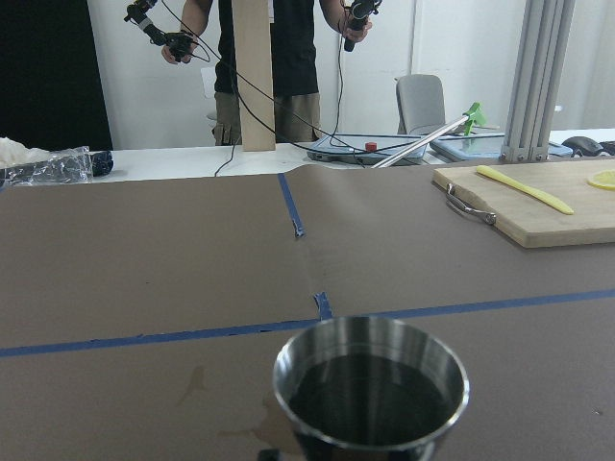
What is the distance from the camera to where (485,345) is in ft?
0.999

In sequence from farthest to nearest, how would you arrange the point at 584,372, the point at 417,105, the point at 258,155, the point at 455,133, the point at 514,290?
the point at 417,105
the point at 455,133
the point at 258,155
the point at 514,290
the point at 584,372

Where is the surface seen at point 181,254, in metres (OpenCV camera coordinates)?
(-0.125, 0.021, 0.442)

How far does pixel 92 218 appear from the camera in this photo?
53.3 cm

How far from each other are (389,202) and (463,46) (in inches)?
90.83

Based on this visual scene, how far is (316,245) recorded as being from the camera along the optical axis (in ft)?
1.484

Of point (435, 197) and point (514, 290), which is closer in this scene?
point (514, 290)

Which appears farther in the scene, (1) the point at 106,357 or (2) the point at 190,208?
(2) the point at 190,208

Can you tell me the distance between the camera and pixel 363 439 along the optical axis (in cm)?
14.6

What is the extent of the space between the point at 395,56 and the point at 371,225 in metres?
2.228

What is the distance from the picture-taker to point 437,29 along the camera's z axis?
96.00 inches

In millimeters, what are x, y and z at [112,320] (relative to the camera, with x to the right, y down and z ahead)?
(-148, 66, 338)

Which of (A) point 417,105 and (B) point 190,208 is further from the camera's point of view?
(A) point 417,105

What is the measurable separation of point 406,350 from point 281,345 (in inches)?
7.36

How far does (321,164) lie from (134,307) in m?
0.822

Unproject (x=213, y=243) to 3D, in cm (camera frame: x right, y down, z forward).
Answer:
(-9.7, 1.1, 46.1)

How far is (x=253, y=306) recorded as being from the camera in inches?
13.90

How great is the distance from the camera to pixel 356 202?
56.9cm

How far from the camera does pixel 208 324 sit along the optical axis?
332mm

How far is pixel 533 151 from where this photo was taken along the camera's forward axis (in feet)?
2.294

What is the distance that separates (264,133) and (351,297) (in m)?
0.950

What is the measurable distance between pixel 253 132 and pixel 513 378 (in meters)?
1.068

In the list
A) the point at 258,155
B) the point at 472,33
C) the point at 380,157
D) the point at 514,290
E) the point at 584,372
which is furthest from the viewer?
the point at 472,33
